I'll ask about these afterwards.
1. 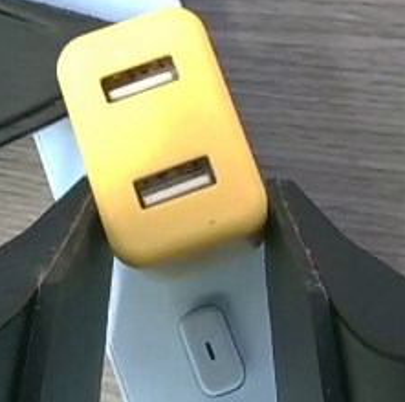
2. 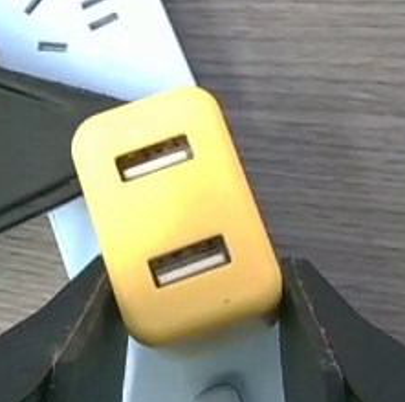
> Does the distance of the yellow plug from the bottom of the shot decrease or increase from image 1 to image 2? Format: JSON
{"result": "decrease"}
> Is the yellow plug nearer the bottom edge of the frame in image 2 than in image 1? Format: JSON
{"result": "yes"}
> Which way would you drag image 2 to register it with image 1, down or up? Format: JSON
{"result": "up"}
